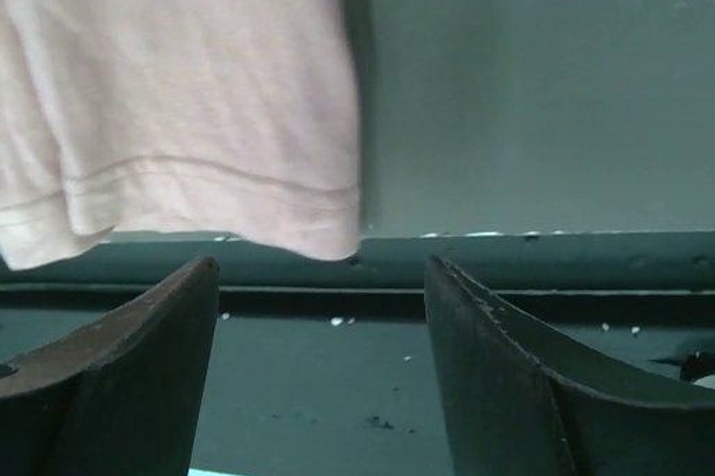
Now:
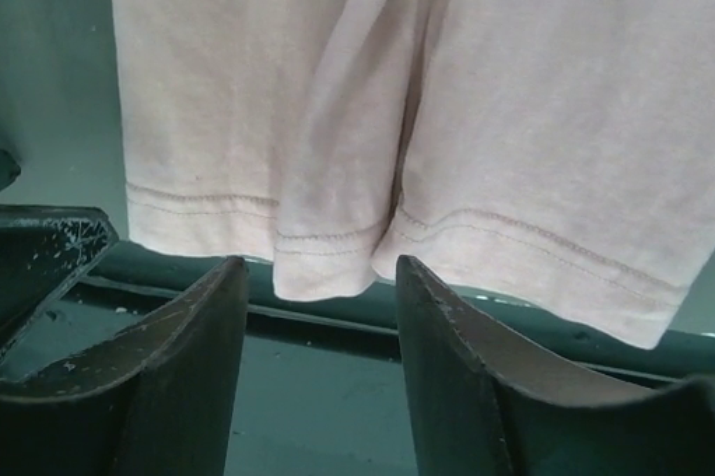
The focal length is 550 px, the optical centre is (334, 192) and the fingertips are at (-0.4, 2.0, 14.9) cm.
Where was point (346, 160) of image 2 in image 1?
[5, 136]
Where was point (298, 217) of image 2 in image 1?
out of view
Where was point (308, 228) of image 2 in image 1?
out of view
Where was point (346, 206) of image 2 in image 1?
[24, 176]
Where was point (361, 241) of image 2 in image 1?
[53, 205]
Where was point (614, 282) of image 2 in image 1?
[278, 198]
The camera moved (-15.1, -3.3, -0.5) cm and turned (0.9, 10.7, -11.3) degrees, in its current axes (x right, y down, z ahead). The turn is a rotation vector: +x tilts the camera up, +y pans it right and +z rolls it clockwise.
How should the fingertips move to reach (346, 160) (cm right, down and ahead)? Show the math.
In image 1: (5, 136)
Lens distortion: small
Without the rotation = (5, 136) rotated by (-0.9, -10.7, 11.3) degrees = (-132, 54)
Shift in x = -132 − 346 = -478 px
Pixels from centre = -132 − 334 = -466 px
Depth = (focal length × move right − pixels from centre × move ahead) ÷ shift = (550 × (-15.1) − (-466) × (-0.5)) ÷ (-478) = (-8305 − 233) ÷ (-478) = -8538 ÷ (-478) = 17.9 cm
Right of the camera = (x − centre x) × depth ÷ focal length = (346 − 334) × 17.9 ÷ 550 = 0.4 cm
Down from the camera = (y − centre y) × depth ÷ focal length = (160 − 192) × 17.9 ÷ 550 = -1.0 cm
From the fingertips = (right, down, depth) − fingertips = (0.4, -1.0, 17.9) − (-0.4, 2.0, 14.9) = (0.8, -3.0, 3.0) cm
Is that point where the fingertips would close? no
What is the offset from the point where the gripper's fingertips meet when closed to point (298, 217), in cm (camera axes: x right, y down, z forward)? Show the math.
In image 1: out of view, so can't triangulate
Estimated depth ≈ 18.0 cm
Right of the camera = (x − centre x) × depth ÷ focal length = (298 − 334) × 18.0 ÷ 550 = -1.2 cm
Down from the camera = (y − centre y) × depth ÷ focal length = (217 − 192) × 18.0 ÷ 550 = 0.8 cm
From the fingertips = (right, down, depth) − fingertips = (-1.2, 0.8, 18.0) − (-0.4, 2.0, 14.9) = (-0.8, -1.2, 3.1) cm
Is that point where the fingertips would close? no
